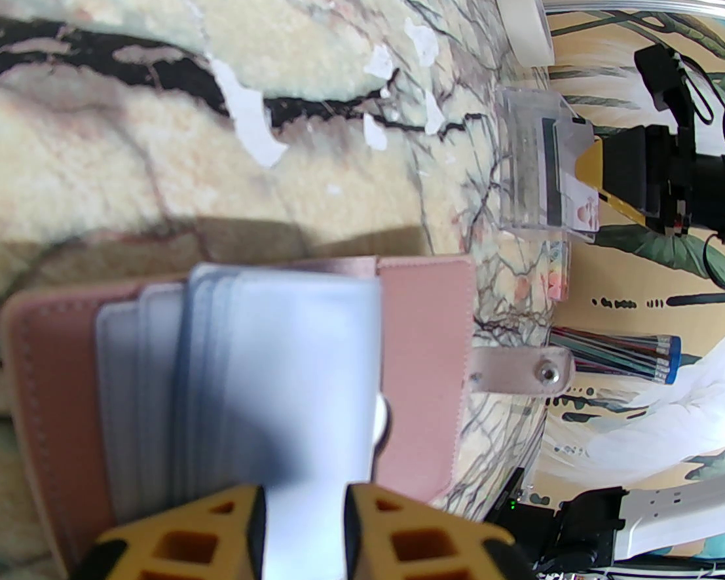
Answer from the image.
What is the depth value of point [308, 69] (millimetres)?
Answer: 111 millimetres.
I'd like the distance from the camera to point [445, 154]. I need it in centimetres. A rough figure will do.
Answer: 20 centimetres.
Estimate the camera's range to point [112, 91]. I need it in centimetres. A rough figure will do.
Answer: 6 centimetres.
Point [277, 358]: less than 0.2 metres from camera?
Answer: Yes.
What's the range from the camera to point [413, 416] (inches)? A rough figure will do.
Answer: 6 inches.
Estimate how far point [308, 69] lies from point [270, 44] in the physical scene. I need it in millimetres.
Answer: 16 millimetres.
